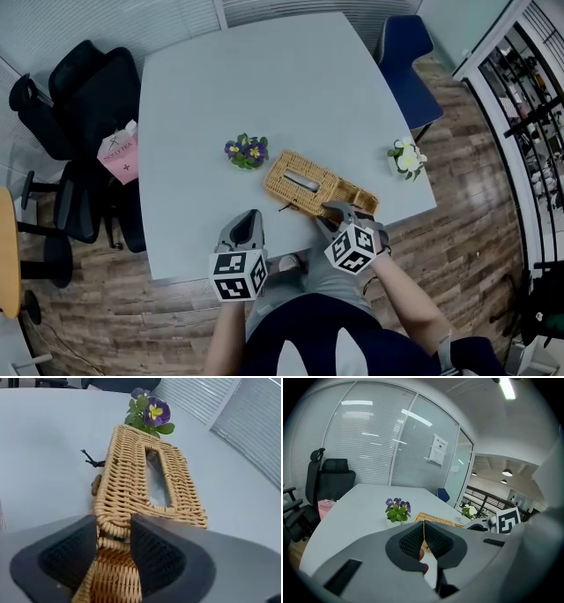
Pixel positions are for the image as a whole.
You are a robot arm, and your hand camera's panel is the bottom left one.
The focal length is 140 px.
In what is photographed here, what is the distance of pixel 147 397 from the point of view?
0.808 ft

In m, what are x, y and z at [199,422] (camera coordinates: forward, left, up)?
(0.833, -0.395, 0.409)

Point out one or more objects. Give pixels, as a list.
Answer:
- lid (153, 474)

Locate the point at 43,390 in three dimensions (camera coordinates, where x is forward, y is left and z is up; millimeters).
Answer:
(359, 356, 353)

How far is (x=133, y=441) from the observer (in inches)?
7.78

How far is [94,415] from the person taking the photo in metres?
0.386

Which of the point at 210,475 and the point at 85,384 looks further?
the point at 85,384

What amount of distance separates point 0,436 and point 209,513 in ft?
1.605

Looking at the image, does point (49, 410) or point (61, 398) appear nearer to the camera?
point (49, 410)

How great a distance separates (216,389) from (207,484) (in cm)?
68.1

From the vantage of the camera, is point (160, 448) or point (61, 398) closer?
point (160, 448)

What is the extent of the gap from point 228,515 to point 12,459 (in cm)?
48.8

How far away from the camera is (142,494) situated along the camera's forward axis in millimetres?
151

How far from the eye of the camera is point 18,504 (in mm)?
164

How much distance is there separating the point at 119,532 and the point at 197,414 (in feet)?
3.082

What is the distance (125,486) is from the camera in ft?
0.473

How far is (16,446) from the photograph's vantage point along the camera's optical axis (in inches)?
8.06

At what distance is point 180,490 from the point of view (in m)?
0.188
